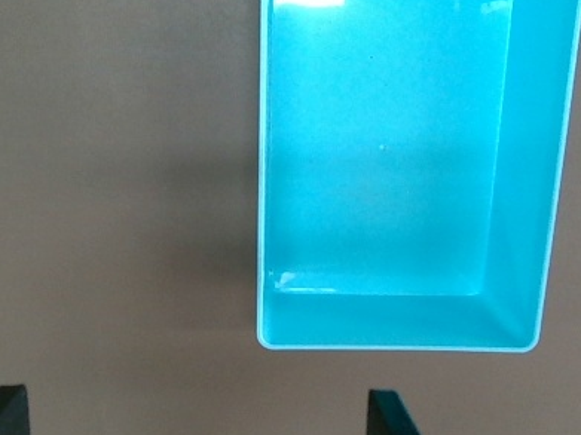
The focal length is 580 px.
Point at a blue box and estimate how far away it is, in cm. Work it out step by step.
Position in the image: (418, 73)
Endpoints: (261, 149), (562, 154)
Size in pixels = √((562 − 261)² + (154 − 149)²) = 301 px
Physical size ≈ 25.6 cm
Distance from the camera = focal length × physical size / size in pixels = 580 × 25.6 / 301 = 49.3 cm
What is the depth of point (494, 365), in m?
0.599
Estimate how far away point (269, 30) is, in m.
0.527
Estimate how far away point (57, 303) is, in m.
0.598
